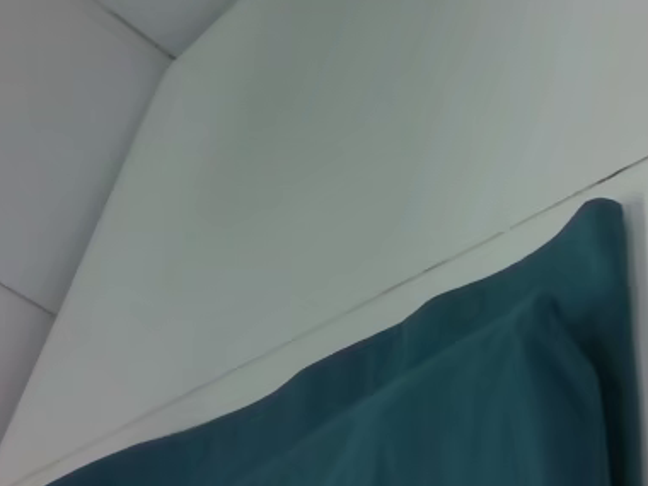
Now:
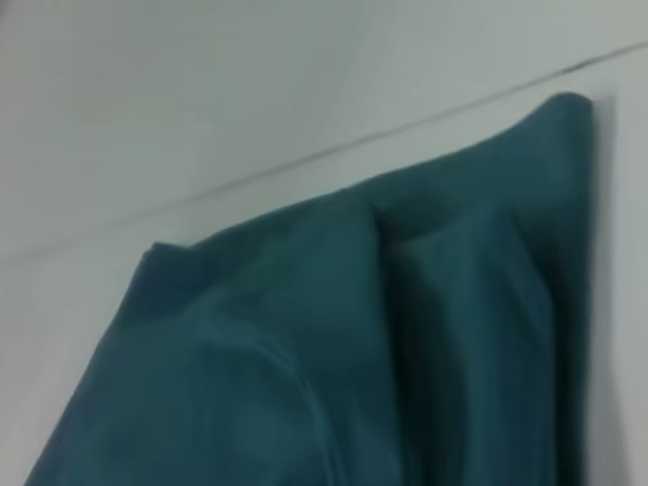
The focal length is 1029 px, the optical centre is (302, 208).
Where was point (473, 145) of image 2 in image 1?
[523, 257]
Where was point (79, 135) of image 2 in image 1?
[179, 305]
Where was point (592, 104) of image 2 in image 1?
[622, 207]
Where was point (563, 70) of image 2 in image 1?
[599, 181]
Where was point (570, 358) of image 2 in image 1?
[623, 430]
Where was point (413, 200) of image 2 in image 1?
[475, 313]
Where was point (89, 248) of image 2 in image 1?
[193, 403]
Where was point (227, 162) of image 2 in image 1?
[311, 307]
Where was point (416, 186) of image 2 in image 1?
[477, 300]
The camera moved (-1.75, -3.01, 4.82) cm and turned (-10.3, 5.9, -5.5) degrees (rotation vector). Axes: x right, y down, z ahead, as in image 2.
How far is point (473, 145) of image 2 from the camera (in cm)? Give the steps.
Same point in image 1: (523, 257)
Lens distortion: small
Corrected for the turn = (523, 257) rotated by (10.3, -5.9, 5.5) degrees = (418, 88)
Parallax in y = 88 - 145 = -57 px
Pixels from centre = 88 - 208 = -120 px
Depth = (focal length * move down - pixels from centre * move ahead) / parallax = (1029 * (-3.01) - (-120) * 4.82) / (-57) = (-3097.29 - (-578.4)) / (-57) = -2518.89 / (-57) = 44.2 cm
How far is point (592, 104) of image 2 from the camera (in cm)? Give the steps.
Same point in image 1: (622, 207)
Lens distortion: small
Corrected for the turn = (622, 207) rotated by (10.3, -5.9, 5.5) degrees = (520, 48)
Parallax in x = 520 - 592 = -72 px
Pixels from centre = 520 - 302 = 218 px
Depth = (focal length * move right - pixels from centre * move ahead) / parallax = (1029 * (-1.75) - 218 * 4.82) / (-72) = (-1800.75 - 1050.76) / (-72) = -2851.51 / (-72) = 39.6 cm
